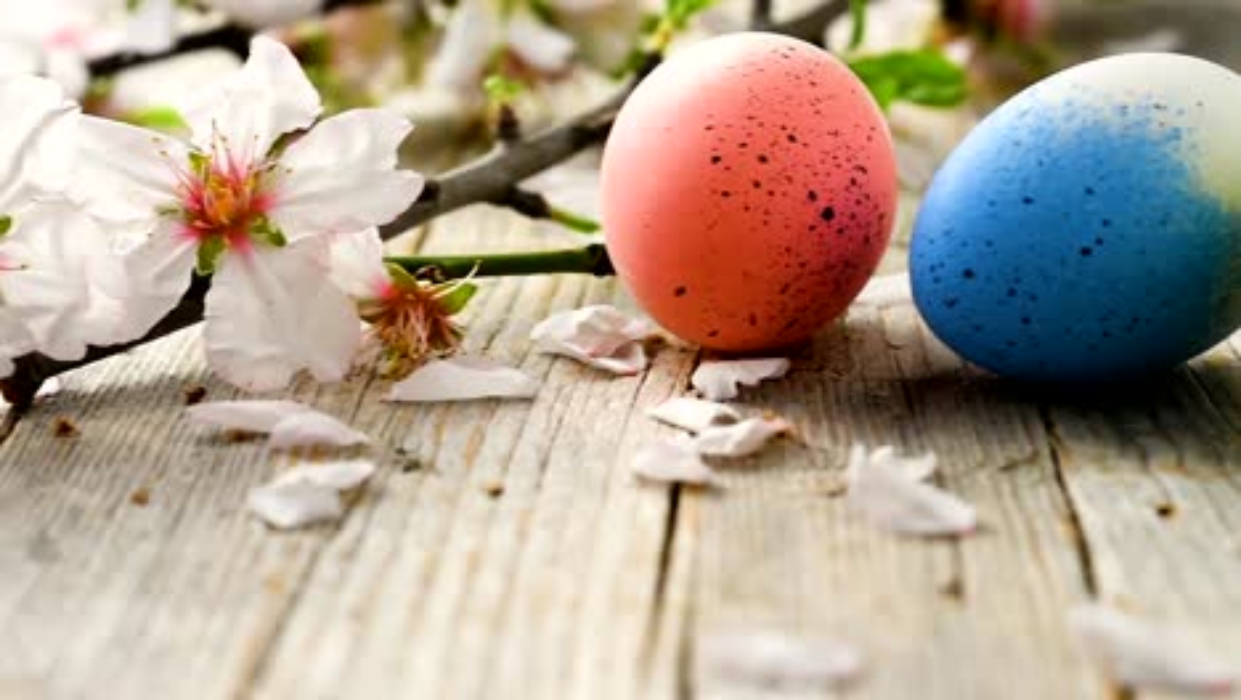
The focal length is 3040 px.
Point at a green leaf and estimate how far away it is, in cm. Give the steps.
Pixel: (913, 78)
Endpoints: (849, 67), (966, 88)
Size in pixels = √((966 - 849)² + (88 - 67)²) = 119 px
True size ≈ 2.0 cm
Distance = focal length × true size / size in pixels = 3040 × 2.0 / 119 = 51.1 cm
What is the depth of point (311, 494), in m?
0.361
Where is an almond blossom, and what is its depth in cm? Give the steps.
Pixel: (250, 216)
Endpoints: (224, 80), (287, 380)
Size in pixels = √((287 - 224)² + (380 - 80)²) = 307 px
True size ≈ 3.9 cm
Distance = focal length × true size / size in pixels = 3040 × 3.9 / 307 = 38.6 cm
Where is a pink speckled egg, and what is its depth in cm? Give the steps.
Pixel: (749, 192)
Endpoints: (711, 346), (783, 38)
Size in pixels = √((783 - 711)² + (346 - 38)²) = 316 px
True size ≈ 4.0 cm
Distance = focal length × true size / size in pixels = 3040 × 4.0 / 316 = 38.5 cm
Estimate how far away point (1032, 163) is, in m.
0.376
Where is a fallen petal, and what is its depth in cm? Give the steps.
Pixel: (775, 661)
Endpoints: (698, 658), (860, 666)
Size in pixels = √((860 - 698)² + (666 - 658)²) = 162 px
True size ≈ 1.7 cm
Distance = focal length × true size / size in pixels = 3040 × 1.7 / 162 = 31.9 cm
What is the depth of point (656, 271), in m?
0.392
